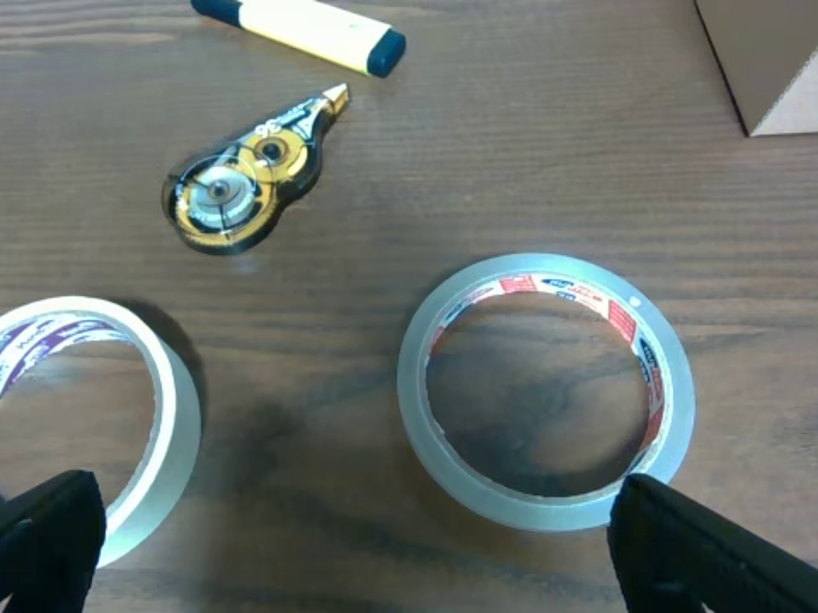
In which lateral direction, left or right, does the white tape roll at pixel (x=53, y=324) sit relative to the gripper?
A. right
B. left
B
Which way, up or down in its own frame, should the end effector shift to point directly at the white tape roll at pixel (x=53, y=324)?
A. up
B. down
B
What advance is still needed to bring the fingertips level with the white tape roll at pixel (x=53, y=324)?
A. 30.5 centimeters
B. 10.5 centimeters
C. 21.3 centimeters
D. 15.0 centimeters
B
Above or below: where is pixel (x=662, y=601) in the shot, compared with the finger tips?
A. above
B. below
B
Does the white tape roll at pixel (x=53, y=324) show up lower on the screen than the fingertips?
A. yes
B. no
B
